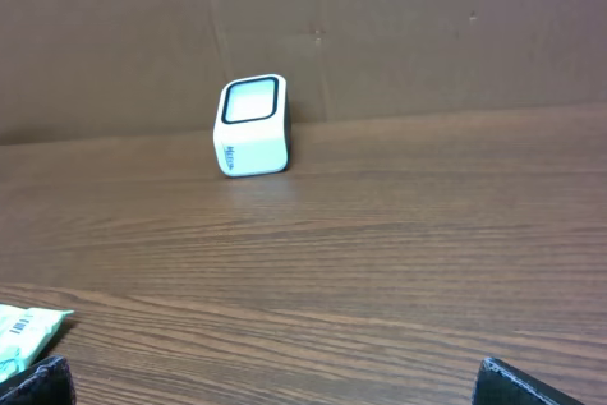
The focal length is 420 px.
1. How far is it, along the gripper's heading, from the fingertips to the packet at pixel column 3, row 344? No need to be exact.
19 cm or so.
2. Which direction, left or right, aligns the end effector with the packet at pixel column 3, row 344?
Should be left.
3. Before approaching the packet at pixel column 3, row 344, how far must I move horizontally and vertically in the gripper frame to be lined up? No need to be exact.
Move 22 cm to the left and 15 cm down.
